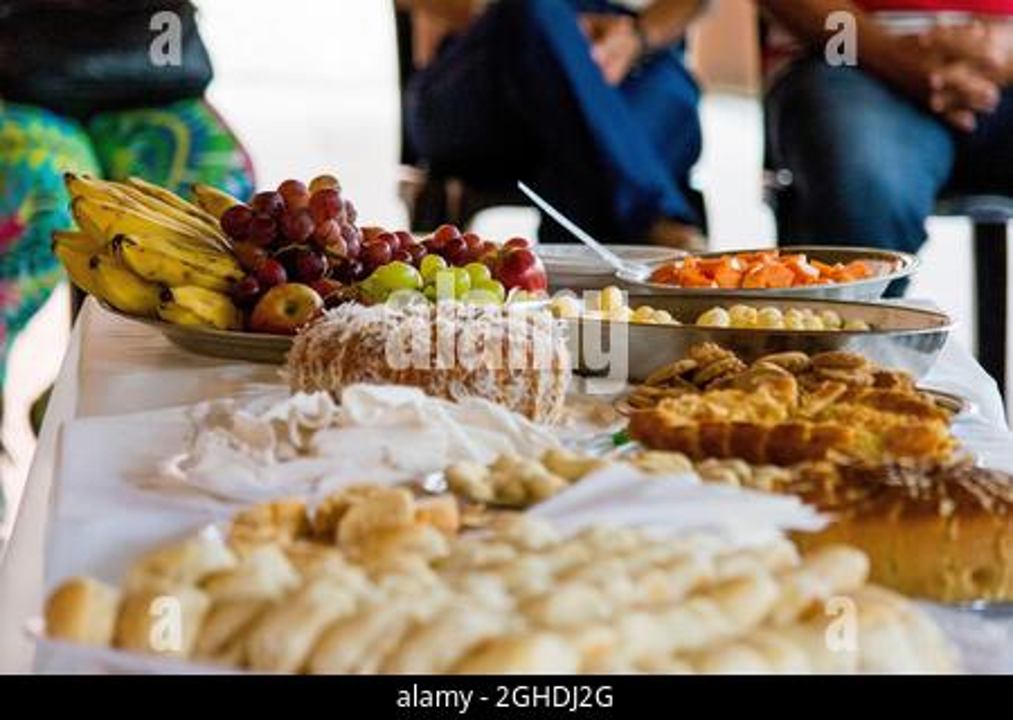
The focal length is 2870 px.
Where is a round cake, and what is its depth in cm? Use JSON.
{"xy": [440, 354], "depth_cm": 224.2}
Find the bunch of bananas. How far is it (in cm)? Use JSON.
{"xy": [151, 250], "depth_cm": 265.0}
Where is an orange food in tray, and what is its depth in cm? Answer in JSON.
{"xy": [757, 271], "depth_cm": 276.6}
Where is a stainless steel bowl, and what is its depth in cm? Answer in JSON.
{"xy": [671, 340], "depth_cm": 246.4}
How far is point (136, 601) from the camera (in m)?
1.74
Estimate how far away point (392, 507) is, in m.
1.86
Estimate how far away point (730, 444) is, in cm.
207.9
